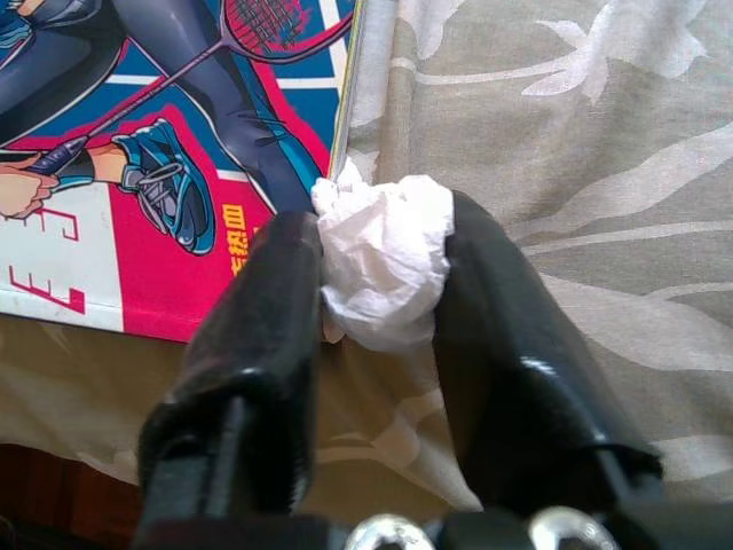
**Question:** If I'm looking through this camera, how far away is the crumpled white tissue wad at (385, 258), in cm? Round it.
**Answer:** 9

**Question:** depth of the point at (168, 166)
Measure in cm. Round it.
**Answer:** 12

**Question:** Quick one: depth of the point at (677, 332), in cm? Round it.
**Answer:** 11

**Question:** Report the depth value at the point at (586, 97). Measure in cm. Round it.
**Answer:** 12

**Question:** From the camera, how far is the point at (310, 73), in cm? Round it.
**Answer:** 12

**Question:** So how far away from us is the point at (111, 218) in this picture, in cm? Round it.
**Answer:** 12

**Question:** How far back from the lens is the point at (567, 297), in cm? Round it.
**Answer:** 11

